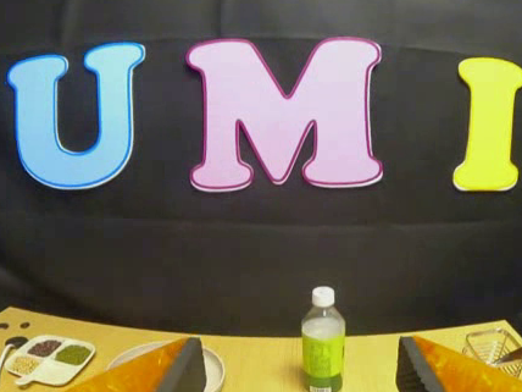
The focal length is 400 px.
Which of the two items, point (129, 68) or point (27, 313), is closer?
point (129, 68)

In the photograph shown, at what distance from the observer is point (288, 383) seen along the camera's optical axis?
595 millimetres

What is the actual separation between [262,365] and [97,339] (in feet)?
1.173

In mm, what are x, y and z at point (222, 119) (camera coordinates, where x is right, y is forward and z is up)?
(-75, 749, 167)

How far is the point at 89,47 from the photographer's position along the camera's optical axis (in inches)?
29.15

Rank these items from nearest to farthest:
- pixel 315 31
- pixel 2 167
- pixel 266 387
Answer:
pixel 266 387
pixel 315 31
pixel 2 167

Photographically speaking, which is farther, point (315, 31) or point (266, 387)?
point (315, 31)

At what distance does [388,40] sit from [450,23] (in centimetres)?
15.5

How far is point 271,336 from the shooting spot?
32.32 inches

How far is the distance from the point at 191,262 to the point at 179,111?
0.345m

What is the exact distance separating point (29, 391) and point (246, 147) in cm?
67.0

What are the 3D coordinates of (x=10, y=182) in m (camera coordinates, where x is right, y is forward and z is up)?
(-0.598, 0.816, 0.031)

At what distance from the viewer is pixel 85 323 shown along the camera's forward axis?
0.812 metres

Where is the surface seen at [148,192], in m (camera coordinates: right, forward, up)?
(-0.229, 0.786, 0.007)

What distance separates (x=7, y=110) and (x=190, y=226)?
538 mm

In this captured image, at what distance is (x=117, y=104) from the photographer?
755 mm

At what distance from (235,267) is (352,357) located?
0.308m

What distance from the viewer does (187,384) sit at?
0.122 meters

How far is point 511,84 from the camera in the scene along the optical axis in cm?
71.1

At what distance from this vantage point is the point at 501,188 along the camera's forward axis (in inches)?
29.77

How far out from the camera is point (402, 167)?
753 mm

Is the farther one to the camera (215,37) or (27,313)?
(27,313)

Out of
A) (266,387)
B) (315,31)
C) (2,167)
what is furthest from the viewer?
(2,167)
